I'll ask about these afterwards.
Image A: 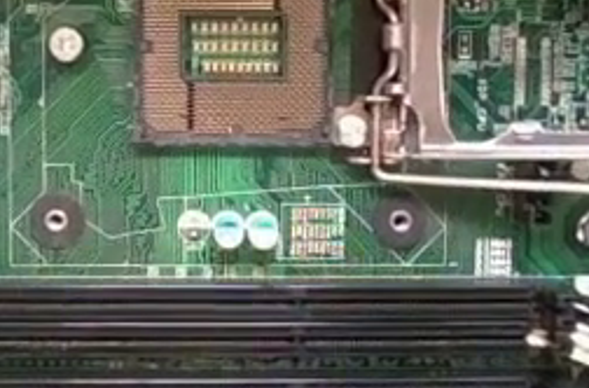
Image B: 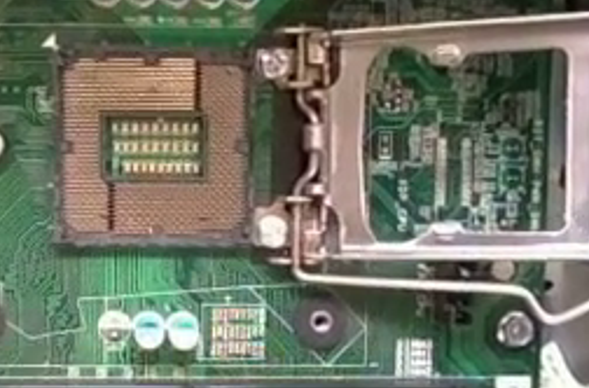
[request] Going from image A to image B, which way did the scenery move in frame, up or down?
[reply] down
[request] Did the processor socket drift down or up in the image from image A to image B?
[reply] down
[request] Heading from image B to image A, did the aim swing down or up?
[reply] down
